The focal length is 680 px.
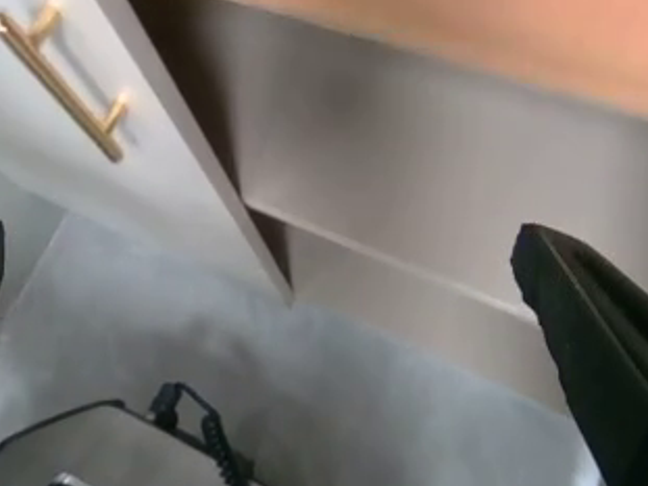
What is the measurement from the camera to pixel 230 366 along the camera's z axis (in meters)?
0.998

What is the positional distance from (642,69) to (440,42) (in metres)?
0.054

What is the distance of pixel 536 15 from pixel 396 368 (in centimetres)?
79.9

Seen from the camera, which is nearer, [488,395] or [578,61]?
[578,61]

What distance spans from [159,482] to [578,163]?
522 millimetres

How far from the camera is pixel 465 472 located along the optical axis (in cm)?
92.0

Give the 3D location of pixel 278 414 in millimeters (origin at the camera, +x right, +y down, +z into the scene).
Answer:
(-69, 245, 969)

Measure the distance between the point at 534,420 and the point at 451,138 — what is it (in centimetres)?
48.2

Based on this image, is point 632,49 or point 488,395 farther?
point 488,395

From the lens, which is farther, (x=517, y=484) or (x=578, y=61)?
(x=517, y=484)

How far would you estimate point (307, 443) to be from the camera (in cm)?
95.2

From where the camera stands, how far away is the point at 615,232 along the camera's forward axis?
0.575m

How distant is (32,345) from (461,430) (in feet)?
2.197

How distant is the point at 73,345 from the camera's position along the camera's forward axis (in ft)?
3.405

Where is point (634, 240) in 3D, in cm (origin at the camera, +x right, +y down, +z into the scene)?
(23.6, -0.1, 57.1)

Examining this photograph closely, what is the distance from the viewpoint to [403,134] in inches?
24.22

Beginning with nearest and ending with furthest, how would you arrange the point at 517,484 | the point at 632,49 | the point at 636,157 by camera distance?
the point at 632,49 < the point at 636,157 < the point at 517,484

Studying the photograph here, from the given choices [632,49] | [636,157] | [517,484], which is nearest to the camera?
[632,49]

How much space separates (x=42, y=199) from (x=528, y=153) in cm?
75.8

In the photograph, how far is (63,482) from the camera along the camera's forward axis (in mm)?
746

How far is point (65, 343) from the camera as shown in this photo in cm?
104.1

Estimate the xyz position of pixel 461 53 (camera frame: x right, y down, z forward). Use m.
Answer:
(0.039, -0.056, 0.212)

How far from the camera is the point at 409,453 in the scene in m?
0.934
